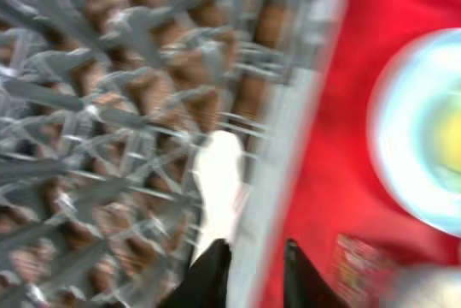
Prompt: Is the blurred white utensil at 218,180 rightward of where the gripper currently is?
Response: no

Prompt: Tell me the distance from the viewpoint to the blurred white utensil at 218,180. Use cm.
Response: 21.4 cm

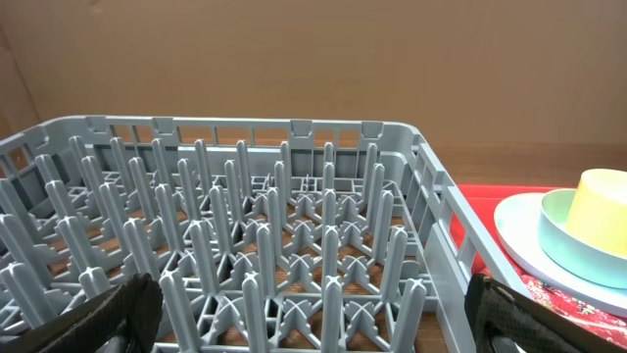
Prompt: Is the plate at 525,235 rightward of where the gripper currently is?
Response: yes

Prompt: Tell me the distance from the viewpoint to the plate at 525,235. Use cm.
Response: 34.8 cm

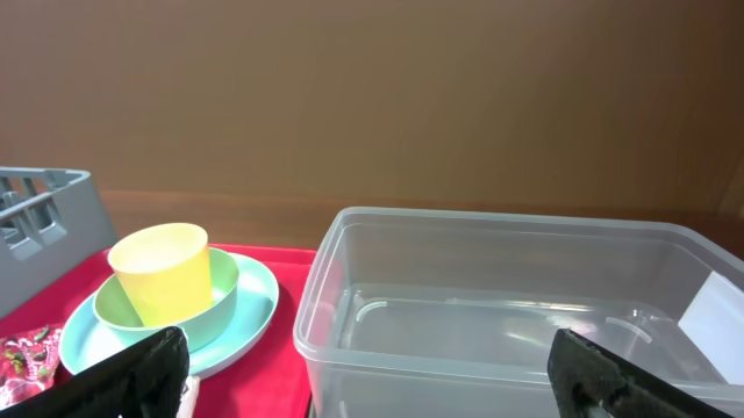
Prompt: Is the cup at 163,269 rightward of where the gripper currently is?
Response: no

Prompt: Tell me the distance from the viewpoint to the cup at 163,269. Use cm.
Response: 28.0 cm

